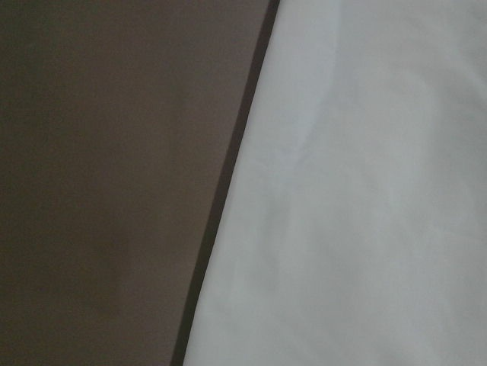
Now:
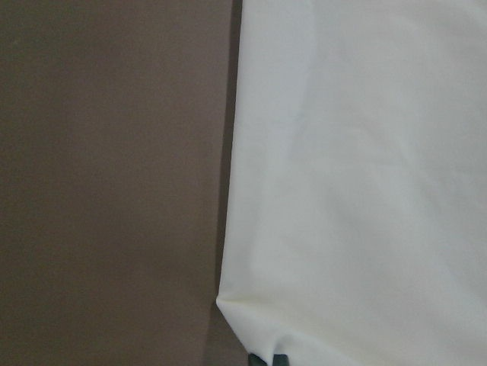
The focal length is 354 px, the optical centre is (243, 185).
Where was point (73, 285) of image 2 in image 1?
[52, 296]
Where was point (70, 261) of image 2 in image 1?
[53, 271]
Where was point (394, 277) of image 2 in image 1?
[354, 328]
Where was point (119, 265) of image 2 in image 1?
[101, 283]
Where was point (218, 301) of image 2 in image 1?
[191, 330]
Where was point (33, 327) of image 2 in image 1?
[6, 331]
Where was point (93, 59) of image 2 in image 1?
[108, 71]
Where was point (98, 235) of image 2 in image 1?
[85, 251]
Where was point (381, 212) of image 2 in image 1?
[355, 266]
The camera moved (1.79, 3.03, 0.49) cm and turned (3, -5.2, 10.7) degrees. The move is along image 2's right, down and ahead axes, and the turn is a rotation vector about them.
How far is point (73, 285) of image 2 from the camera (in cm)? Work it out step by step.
Same point in image 1: (52, 296)
Lens distortion: small
Corrected for the turn = (52, 296) rotated by (-3, 5.2, -10.7) degrees = (113, 342)
Shift in y = 342 − 285 = 57 px
Pixels from centre = 342 − 185 = 157 px
Depth = (focal length × move down − pixels from centre × move ahead) ÷ shift = (354 × 3.03 − 157 × 0.49) ÷ 57 = (1072.62 − 76.93) ÷ 57 = 995.69 ÷ 57 = 17.5 cm
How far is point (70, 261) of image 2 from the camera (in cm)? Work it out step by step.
Same point in image 1: (53, 271)
Lens distortion: small
Corrected for the turn = (53, 271) rotated by (-3, 5.2, -10.7) degrees = (110, 317)
Shift in y = 317 − 261 = 56 px
Pixels from centre = 317 − 185 = 132 px
Depth = (focal length × move down − pixels from centre × move ahead) ÷ shift = (354 × 3.03 − 132 × 0.49) ÷ 56 = (1072.62 − 64.68) ÷ 56 = 1007.94 ÷ 56 = 18.0 cm
